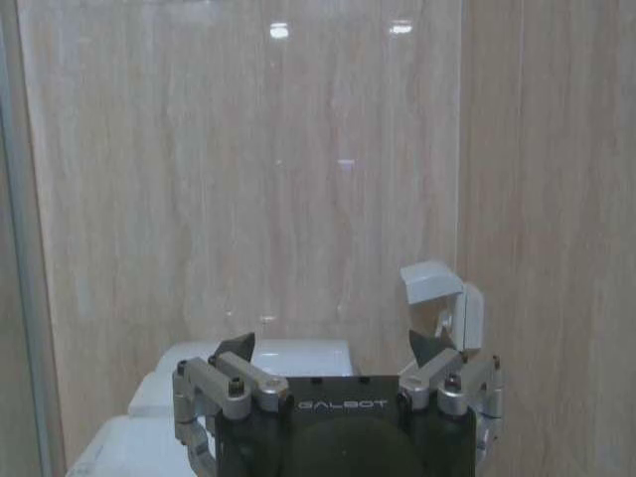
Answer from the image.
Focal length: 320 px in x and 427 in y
How far away from the viewer does the spot at pixel (509, 38) sit?
The camera is 21.4 inches from the spot at pixel (509, 38).

How far is the spot at pixel (78, 194) from where the picture was taken?
31.7 inches.

What's the distance from my viewpoint to the spot at pixel (287, 304)?
31.9 inches, roughly.

Between the spot at pixel (61, 32) and the spot at pixel (599, 349), which is further from where the shot was taken?
The spot at pixel (61, 32), by depth.

Depth reading at the spot at pixel (584, 456)?
Depth: 15.0 inches.

Camera-to-spot at pixel (278, 183) range?
Depth: 30.8 inches.

I'm wondering how far the spot at pixel (584, 456) is from the spot at pixel (599, 349).
About 4.1 inches, straight-line.

